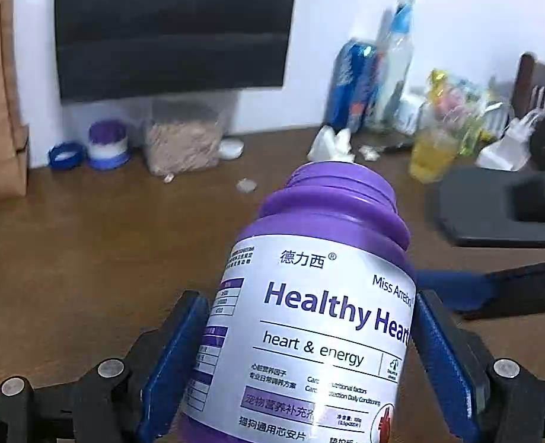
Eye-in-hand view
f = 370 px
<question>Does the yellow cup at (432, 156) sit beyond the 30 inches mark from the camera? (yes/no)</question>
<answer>No</answer>
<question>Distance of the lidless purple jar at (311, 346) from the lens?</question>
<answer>The camera is 3.3 inches from the lidless purple jar at (311, 346).</answer>
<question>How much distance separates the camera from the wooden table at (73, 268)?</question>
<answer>I'd say 12.5 inches.</answer>
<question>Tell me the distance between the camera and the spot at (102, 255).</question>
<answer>Maybe 13.3 inches.</answer>
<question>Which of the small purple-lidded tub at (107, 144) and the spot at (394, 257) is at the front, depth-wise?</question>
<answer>Looks like the spot at (394, 257).</answer>
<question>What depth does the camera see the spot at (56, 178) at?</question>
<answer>About 16.8 inches from the camera.</answer>
